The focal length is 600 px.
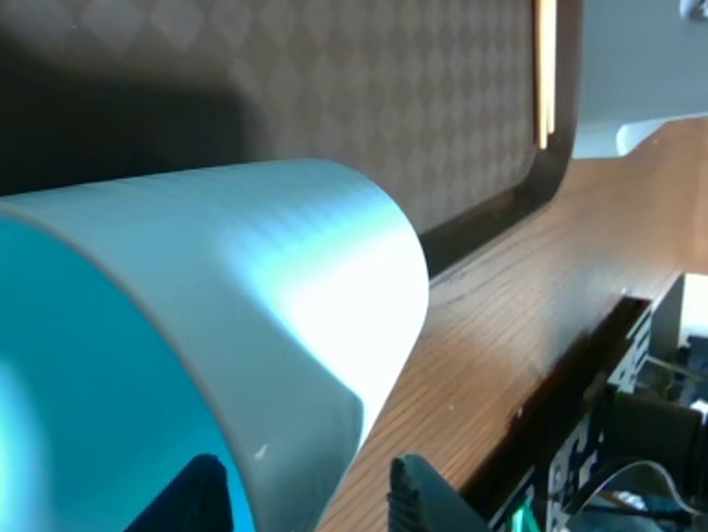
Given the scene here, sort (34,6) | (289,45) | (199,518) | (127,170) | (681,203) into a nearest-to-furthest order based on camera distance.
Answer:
(199,518) < (34,6) < (127,170) < (289,45) < (681,203)

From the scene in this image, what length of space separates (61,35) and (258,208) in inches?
2.29

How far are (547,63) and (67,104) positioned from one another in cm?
26.8

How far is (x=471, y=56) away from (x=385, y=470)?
0.591ft

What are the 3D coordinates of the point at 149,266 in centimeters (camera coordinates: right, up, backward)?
(-2.6, 0.0, -7.5)

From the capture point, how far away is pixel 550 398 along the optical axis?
16.61 inches

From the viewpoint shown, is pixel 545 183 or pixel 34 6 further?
pixel 545 183

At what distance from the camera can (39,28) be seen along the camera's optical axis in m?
0.112

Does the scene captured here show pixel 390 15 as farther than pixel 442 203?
No

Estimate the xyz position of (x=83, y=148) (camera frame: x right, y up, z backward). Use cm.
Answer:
(-5.8, 2.5, -12.3)

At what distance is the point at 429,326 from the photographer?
270 millimetres

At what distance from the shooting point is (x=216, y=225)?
0.090 metres

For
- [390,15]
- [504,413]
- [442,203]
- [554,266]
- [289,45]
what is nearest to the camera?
[289,45]

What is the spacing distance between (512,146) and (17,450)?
0.264m

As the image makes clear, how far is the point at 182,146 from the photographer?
5.65 inches

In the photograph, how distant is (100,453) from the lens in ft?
0.403

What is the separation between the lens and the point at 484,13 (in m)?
0.265

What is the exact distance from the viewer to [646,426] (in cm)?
40.7

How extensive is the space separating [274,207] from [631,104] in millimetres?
308

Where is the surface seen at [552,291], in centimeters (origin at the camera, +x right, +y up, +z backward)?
(13.0, -1.7, -40.6)

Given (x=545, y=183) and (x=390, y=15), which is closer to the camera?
(x=390, y=15)

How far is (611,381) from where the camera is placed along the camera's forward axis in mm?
440

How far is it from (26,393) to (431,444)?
0.211 m
